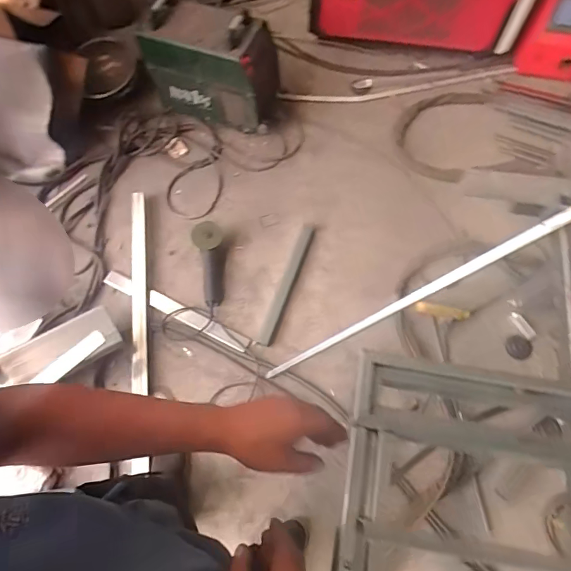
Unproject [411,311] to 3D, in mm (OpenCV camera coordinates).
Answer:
(445, 91, 1534)

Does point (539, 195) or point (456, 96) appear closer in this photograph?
point (539, 195)

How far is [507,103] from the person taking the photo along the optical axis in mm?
1975

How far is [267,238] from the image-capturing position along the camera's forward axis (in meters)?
1.739

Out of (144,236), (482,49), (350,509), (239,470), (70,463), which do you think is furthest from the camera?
(482,49)

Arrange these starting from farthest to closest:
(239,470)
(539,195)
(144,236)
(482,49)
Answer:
1. (482,49)
2. (144,236)
3. (239,470)
4. (539,195)

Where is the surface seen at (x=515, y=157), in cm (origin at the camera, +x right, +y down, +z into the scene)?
(91.5, -51.0, 172.1)

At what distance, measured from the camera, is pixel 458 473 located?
4.371 feet

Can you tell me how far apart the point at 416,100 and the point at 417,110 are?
4.3 centimetres

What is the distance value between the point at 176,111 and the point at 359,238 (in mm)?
1086

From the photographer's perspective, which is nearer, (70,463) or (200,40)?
(70,463)

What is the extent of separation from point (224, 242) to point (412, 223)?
2.483 ft

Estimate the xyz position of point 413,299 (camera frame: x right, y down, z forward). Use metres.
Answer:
(0.326, 0.036, 1.107)

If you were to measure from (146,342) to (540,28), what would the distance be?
215.3 cm

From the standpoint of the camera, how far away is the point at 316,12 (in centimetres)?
214.7

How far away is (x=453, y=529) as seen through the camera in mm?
1286

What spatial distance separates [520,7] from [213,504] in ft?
7.429

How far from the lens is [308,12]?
7.373 ft

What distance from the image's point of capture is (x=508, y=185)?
907mm

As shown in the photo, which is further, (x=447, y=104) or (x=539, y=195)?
(x=447, y=104)

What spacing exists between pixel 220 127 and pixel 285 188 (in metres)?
0.456

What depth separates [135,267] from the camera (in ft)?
5.712

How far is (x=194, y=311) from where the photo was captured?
5.263 ft
